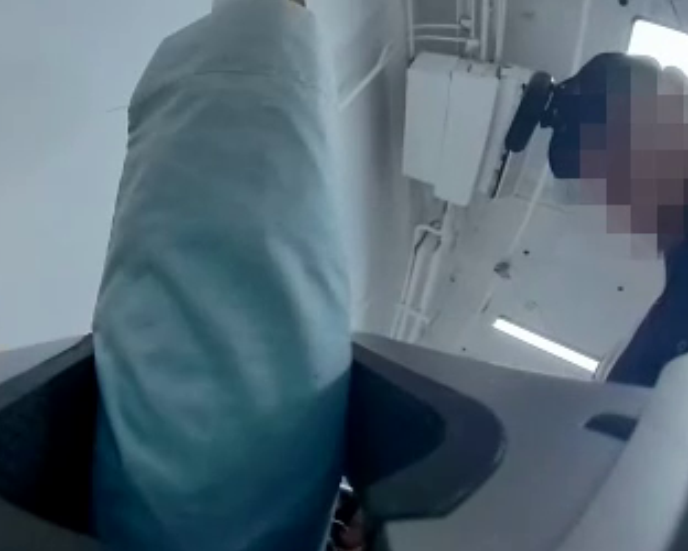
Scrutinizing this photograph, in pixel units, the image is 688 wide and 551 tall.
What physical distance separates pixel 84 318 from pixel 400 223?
121.99 inches

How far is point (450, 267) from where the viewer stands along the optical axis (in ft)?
14.556

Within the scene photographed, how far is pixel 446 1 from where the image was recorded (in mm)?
1695

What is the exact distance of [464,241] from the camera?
154.92 inches

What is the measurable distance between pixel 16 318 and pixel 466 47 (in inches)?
95.23

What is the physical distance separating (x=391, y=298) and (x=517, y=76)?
138.20 inches

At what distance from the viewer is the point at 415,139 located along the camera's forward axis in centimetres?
214.9

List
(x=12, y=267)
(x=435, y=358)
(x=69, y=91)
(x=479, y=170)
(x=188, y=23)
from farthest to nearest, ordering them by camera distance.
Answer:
(x=479, y=170) > (x=188, y=23) > (x=12, y=267) > (x=69, y=91) > (x=435, y=358)

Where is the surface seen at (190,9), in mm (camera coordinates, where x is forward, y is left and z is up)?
(668, 382, 740)

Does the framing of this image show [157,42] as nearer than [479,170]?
Yes

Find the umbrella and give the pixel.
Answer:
[223,331]

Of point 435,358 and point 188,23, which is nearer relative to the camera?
point 435,358

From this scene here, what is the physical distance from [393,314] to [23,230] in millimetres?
5136

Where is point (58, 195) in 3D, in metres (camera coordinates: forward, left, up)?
(0.610, 0.695, 0.163)

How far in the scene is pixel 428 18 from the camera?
1.809 m

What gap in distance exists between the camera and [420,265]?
3129 millimetres

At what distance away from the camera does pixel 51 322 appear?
2.515 ft

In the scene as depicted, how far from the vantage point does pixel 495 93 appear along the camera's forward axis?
1670 mm
